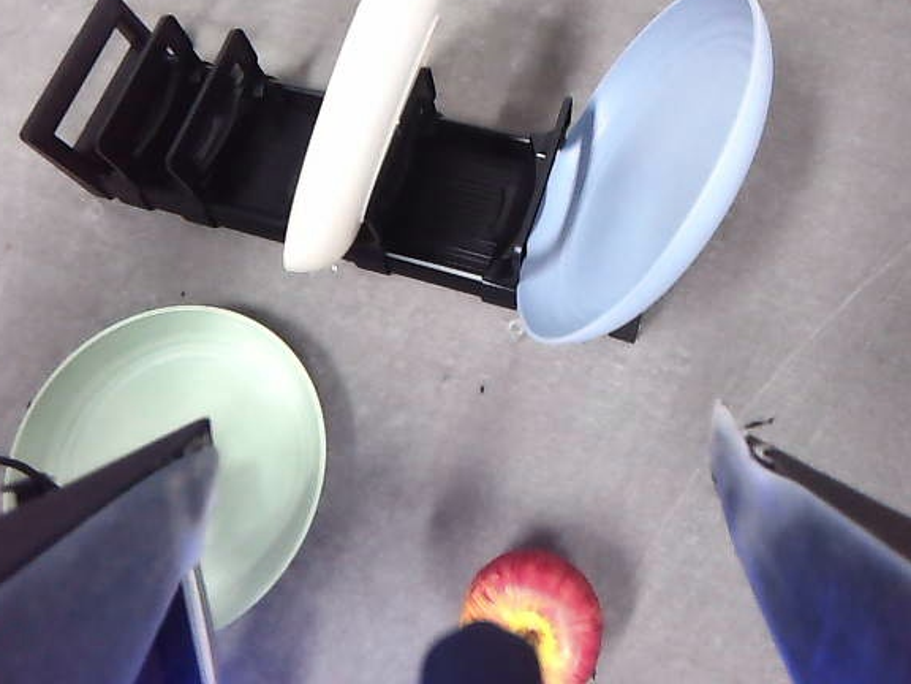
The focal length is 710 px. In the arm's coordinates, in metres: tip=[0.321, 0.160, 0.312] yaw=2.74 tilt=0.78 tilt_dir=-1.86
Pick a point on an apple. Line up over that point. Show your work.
Apple: pixel (533, 597)
Where the gripper would land: (520, 545)
Error right in the picture ≈ 0.006 m
Error up in the picture ≈ -0.024 m
Picture right, in the arm's axes = (cos(yaw), sin(yaw)) = (cos(2.74), sin(2.74)) = (-0.920, 0.391)
Picture up, in the arm's axes = (-sin(yaw), cos(yaw)) = (-0.391, -0.920)
Move = error right × picture right + error up × picture up = 0.006 × (-0.920, 0.391) + (-0.024) × (-0.391, -0.920) = (0.004, 0.024) m
Goal = tip + move = (0.321, 0.160) + (0.004, 0.024) = (0.325, 0.184) m
Length of the move = √(0.004² + 0.024²) = 0.024 m
Already lined up (within 0.02 m)? 0.024 ≥ 0.02, so no
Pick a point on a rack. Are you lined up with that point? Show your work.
Rack: pixel (192, 132)
Where the gripper would land: (520, 545)
Error right in the picture ≈ -0.199 m
Error up in the picture ≈ 0.243 m
Picture right, in the arm's axes = (cos(yaw), sin(yaw)) = (cos(2.74), sin(2.74)) = (-0.920, 0.391)
Picture up, in the arm's axes = (-sin(yaw), cos(yaw)) = (-0.391, -0.920)
Move = error right × picture right + error up × picture up = -0.199 × (-0.920, 0.391) + 0.243 × (-0.391, -0.920) = (0.088, -0.301) m
Goal = tip + move = (0.321, 0.160) + (0.088, -0.301) = (0.409, -0.141) m
Length of the move = √(0.088² + (-0.301)²) = 0.314 m
Lined up (within 0.02 m)? 0.314 ≥ 0.02, so no
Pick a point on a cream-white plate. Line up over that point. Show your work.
Cream-white plate: pixel (367, 91)
Where the gripper would land: (520, 545)
Error right in the picture ≈ -0.056 m
Error up in the picture ≈ 0.171 m
Picture right, in the arm's axes = (cos(yaw), sin(yaw)) = (cos(2.74), sin(2.74)) = (-0.920, 0.391)
Picture up, in the arm's axes = (-sin(yaw), cos(yaw)) = (-0.391, -0.920)
Move = error right × picture right + error up × picture up = -0.056 × (-0.920, 0.391) + 0.171 × (-0.391, -0.920) = (-0.015, -0.179) m
Goal = tip + move = (0.321, 0.160) + (-0.015, -0.179) = (0.306, -0.019) m
Length of the move = √((-0.015)² + (-0.179)²) = 0.180 m
Already lined up (within 0.02 m)? 0.180 ≥ 0.02, so no
